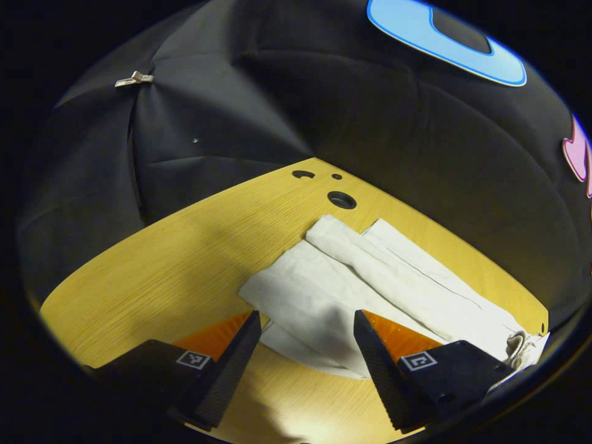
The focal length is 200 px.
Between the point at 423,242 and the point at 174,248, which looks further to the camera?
the point at 423,242

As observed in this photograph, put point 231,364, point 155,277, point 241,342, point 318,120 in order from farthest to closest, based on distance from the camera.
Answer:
1. point 318,120
2. point 155,277
3. point 241,342
4. point 231,364

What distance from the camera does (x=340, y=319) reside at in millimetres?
167

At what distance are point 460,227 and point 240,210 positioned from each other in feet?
1.433

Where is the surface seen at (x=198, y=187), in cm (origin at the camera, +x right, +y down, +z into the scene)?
(-26.0, -10.4, 47.2)

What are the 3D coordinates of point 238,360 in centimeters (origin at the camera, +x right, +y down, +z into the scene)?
(-3.5, 8.8, 8.2)

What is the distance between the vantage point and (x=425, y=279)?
21.5 cm

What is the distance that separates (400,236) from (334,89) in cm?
32.0

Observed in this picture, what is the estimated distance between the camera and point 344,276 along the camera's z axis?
20.9 cm

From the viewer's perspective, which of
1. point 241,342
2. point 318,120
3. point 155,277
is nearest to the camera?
point 241,342

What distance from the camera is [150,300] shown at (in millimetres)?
144

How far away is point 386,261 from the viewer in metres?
0.225

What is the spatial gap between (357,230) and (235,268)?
0.183 meters

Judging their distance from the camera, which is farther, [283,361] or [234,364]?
[283,361]

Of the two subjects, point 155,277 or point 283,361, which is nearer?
point 283,361

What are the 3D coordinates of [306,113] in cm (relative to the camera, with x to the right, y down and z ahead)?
(1.8, -26.1, 35.9)

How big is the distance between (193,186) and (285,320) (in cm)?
45.3

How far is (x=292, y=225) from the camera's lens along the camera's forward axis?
26.8cm

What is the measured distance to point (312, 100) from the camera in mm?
327

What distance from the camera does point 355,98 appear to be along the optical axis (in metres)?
0.277

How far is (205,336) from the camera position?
9.3cm

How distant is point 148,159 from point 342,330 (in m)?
0.565

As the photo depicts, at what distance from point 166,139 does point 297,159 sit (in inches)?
13.44
